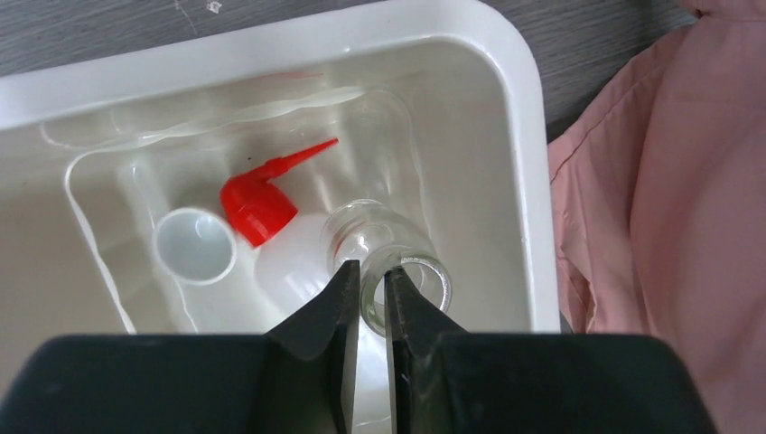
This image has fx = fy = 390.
Question: Let's figure out how wide the tiny white cup is. In millimetres, please.
Answer: 43

